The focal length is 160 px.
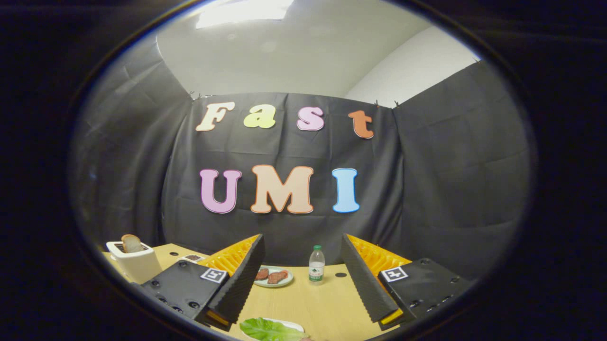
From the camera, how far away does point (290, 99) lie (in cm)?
106.0

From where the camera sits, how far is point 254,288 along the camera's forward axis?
424mm

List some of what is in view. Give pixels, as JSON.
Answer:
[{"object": "bright ceiling panel", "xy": [244, 11]}]

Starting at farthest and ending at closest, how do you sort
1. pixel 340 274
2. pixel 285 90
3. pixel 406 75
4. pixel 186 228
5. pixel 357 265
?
pixel 285 90
pixel 406 75
pixel 186 228
pixel 340 274
pixel 357 265

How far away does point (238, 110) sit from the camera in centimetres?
98.6

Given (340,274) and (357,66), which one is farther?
(357,66)

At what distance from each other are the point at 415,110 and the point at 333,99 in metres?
0.666

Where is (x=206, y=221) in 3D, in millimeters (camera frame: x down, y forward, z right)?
(325, 783, -631)

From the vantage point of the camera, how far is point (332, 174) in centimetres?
94.6

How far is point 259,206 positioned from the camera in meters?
0.846

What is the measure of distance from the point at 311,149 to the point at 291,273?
0.808 m

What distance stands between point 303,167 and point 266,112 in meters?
0.549

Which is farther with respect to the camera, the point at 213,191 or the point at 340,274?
the point at 213,191

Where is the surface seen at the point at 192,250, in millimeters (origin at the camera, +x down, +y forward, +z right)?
(547, 682, -743)

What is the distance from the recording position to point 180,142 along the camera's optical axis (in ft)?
2.736

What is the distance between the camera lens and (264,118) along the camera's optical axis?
99.6 cm

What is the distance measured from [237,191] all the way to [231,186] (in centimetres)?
4.9

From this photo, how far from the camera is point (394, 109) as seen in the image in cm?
108.6
